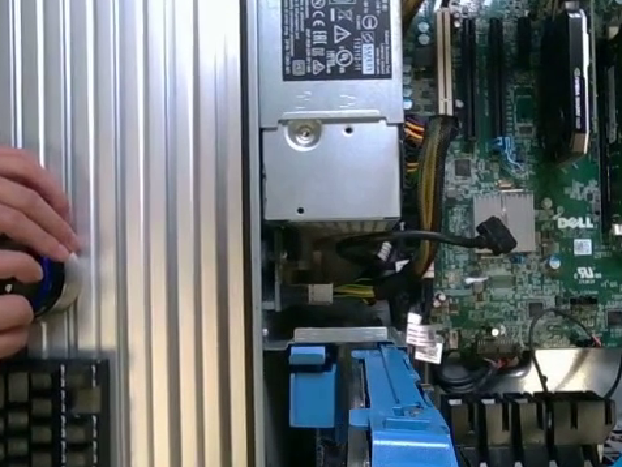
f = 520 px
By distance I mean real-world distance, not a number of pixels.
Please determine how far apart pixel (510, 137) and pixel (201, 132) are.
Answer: 24.0 cm
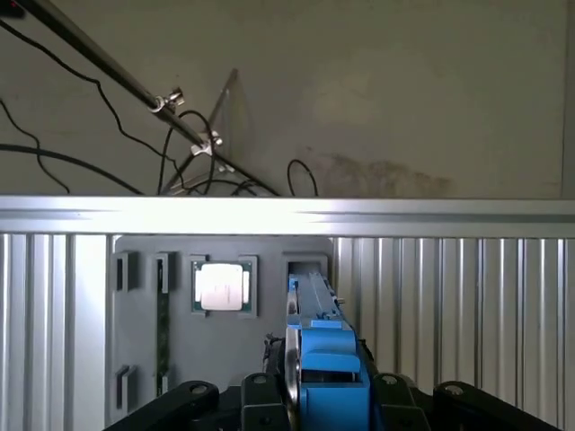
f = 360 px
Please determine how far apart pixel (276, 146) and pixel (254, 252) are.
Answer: 89.4 cm
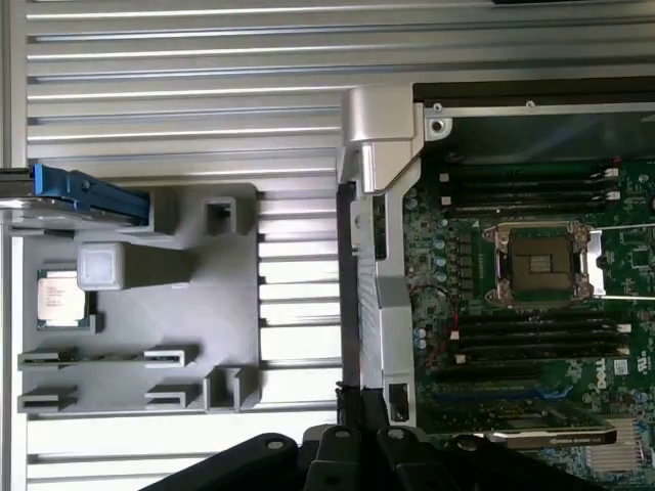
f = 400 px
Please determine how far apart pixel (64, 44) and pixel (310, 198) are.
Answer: 28.3 cm
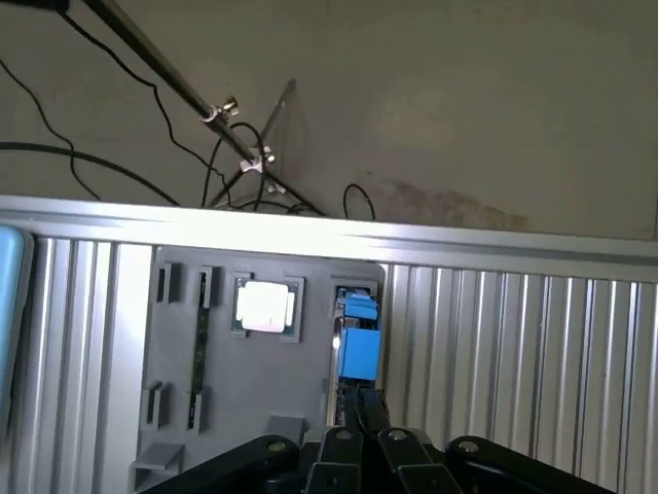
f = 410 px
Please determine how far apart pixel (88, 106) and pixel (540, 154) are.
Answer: 139.2 cm
